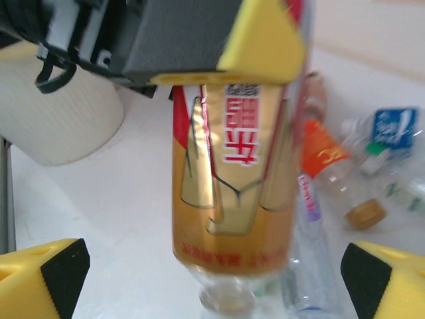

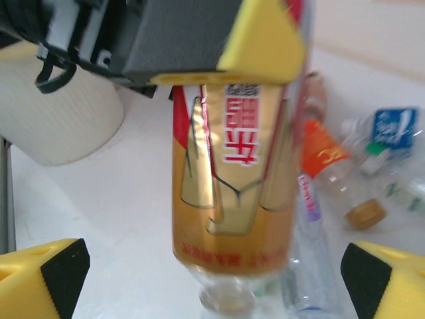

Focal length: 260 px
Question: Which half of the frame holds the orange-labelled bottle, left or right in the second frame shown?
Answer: Right

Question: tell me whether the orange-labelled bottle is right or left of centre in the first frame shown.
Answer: Right

